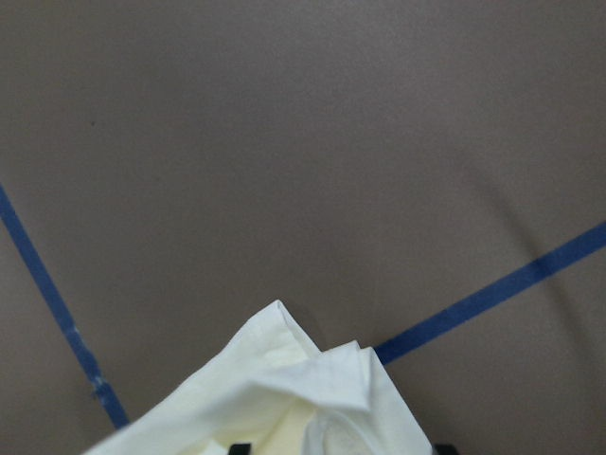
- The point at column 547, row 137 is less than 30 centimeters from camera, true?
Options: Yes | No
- Yes
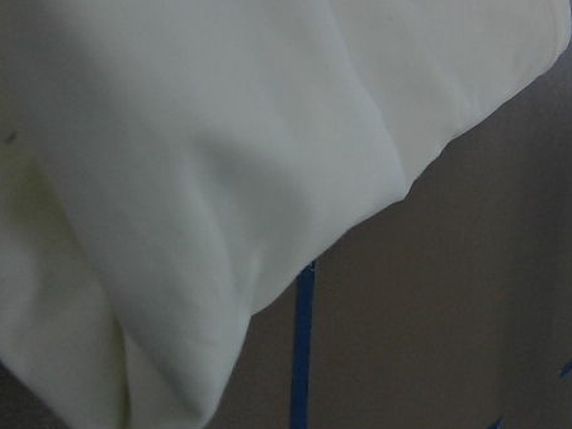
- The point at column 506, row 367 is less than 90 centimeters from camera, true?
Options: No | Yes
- Yes
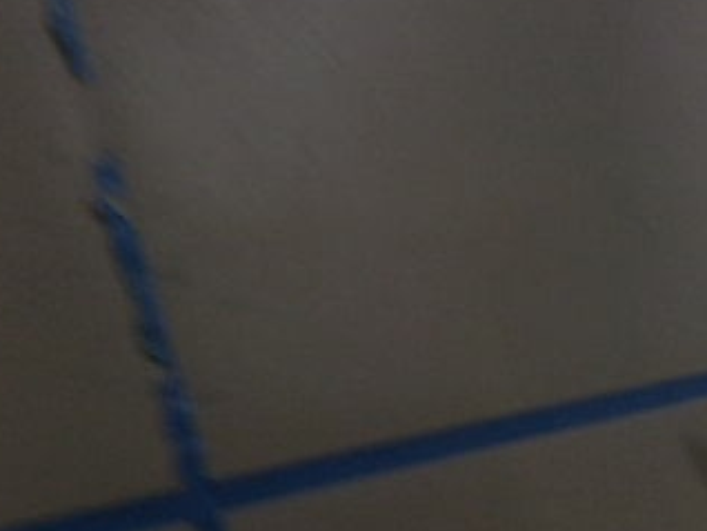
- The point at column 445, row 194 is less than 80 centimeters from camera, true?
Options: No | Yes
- Yes
